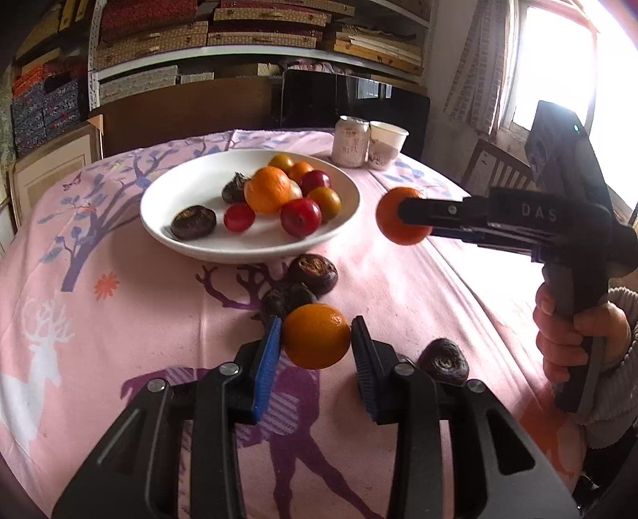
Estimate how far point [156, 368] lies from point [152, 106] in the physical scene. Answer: Approximately 115.0 cm.
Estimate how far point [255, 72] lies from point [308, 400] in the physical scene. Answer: Approximately 129.9 cm.
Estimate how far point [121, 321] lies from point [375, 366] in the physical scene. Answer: Approximately 19.3 cm.
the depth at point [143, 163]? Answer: About 36.7 cm from the camera.
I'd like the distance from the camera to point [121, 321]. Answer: About 14.9 cm.
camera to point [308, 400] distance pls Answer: That's 13.8 cm.
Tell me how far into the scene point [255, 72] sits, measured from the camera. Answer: 89.9 cm or so.
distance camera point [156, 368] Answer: I'd estimate 13.3 cm.
